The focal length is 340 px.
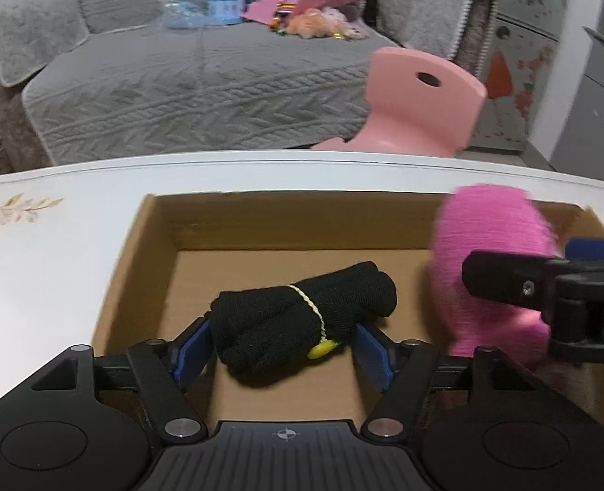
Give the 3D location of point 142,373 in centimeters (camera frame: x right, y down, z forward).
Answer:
(-4.3, 3.5, 8.2)

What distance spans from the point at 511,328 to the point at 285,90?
2.750 feet

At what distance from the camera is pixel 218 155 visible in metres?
0.303

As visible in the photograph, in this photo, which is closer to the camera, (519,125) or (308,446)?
(308,446)

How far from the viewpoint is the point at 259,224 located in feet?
0.697

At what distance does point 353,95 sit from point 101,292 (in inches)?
32.76

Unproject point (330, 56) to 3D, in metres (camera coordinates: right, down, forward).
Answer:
(0.077, -0.493, 0.803)

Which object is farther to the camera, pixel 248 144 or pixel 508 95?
pixel 508 95

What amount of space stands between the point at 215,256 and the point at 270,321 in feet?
0.299

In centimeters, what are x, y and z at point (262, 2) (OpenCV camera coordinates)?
(-12.7, -85.7, 98.8)

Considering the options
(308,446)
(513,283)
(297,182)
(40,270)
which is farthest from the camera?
(297,182)

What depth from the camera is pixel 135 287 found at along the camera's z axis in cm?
15.6

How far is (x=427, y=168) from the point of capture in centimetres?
30.9

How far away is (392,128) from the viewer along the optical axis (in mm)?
750

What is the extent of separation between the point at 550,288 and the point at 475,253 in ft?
0.149

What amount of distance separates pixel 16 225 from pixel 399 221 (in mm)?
319

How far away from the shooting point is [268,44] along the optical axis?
0.829 m

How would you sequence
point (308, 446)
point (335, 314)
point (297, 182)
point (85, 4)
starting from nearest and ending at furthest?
point (308, 446) → point (335, 314) → point (297, 182) → point (85, 4)

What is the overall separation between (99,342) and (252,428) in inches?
3.83

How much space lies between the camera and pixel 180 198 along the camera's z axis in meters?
0.193

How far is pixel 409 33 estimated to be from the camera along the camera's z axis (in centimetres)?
82.9

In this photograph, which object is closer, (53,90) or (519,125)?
(53,90)

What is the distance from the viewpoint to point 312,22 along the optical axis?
86.0 centimetres
